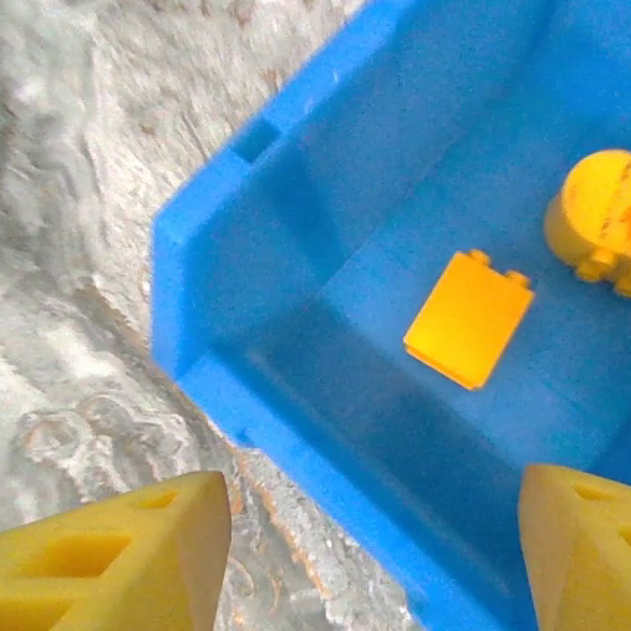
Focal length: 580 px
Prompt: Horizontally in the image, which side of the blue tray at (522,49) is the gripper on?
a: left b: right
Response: a

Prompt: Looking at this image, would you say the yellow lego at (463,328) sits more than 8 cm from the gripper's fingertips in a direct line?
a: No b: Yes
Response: b

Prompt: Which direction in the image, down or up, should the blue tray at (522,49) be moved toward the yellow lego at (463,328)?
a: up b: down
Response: b

